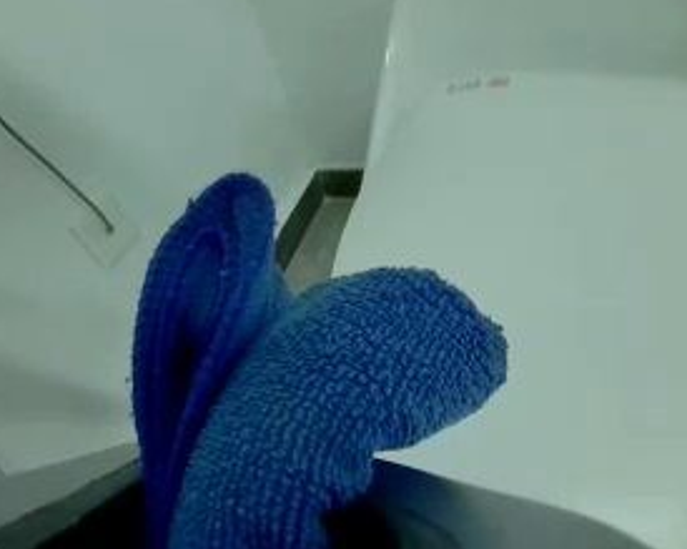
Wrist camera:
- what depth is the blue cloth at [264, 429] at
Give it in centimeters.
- 6.3 cm.
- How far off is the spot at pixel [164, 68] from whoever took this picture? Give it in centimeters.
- 53.6 cm.
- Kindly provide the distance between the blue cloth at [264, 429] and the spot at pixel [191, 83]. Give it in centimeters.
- 69.7 cm.
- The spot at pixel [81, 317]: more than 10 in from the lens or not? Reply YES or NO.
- YES.
